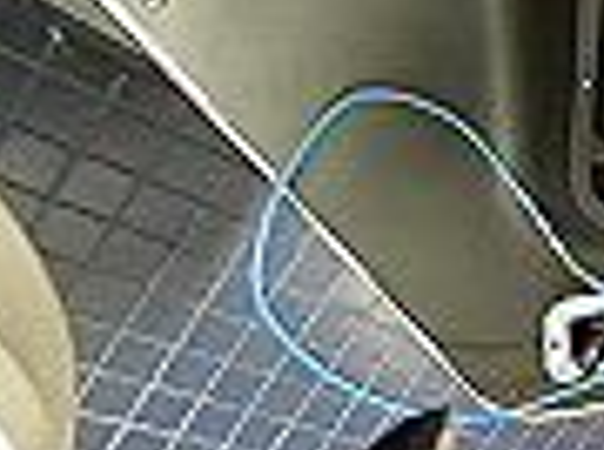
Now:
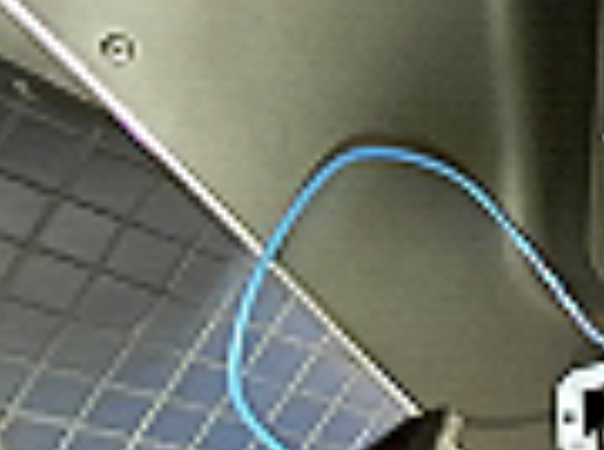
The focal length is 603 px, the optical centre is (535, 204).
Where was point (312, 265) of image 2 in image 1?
[323, 194]
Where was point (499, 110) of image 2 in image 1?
[492, 58]
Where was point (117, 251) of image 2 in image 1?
[132, 206]
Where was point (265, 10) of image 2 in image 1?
out of view
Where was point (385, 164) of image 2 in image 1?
[388, 104]
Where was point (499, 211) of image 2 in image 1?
[492, 151]
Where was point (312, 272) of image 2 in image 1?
[323, 201]
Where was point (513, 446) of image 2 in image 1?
[504, 369]
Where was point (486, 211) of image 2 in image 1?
[479, 151]
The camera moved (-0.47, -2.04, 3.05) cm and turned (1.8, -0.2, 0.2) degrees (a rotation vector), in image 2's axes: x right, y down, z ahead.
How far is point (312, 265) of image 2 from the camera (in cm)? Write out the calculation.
Match in image 1: (323, 194)
Lens distortion: small
With the camera's turn undone = (323, 194) rotated by (-1.8, 0.2, -0.2) degrees = (325, 214)
Shift in y = 214 − 265 = -51 px
Pixels from centre = 214 − 204 = 10 px
Depth = (focal length × move down − pixels from centre × move ahead) / shift = (603 × (-2.04) − 10 × 3.05) / (-51) = (-1230.12 − 30.5) / (-51) = -1260.62 / (-51) = 24.7 cm
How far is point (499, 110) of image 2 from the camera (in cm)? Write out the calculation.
Match in image 1: (492, 58)
Lens distortion: small
With the camera's turn undone = (492, 58) rotated by (-1.8, 0.2, -0.2) degrees = (494, 78)
Shift in y = 78 − 110 = -32 px
Pixels from centre = 78 − 204 = -126 px
Depth = (focal length × move down − pixels from centre × move ahead) / shift = (603 × (-2.04) − (-126) × 3.05) / (-32) = (-1230.12 − (-384.3)) / (-32) = -845.82 / (-32) = 26.4 cm
